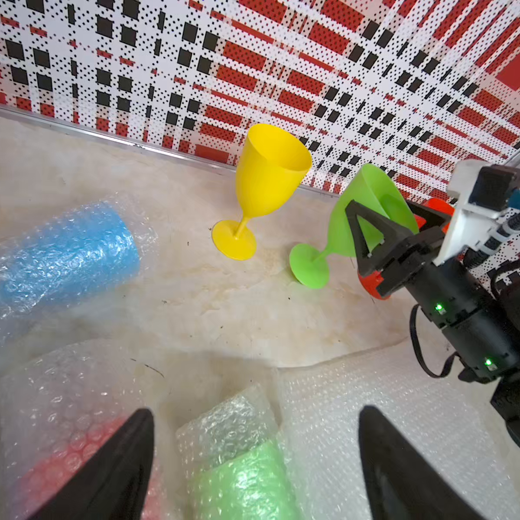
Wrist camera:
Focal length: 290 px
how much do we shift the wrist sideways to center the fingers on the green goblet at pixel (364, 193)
4.9 in to the right.
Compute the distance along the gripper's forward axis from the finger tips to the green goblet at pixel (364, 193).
~10.3 in.
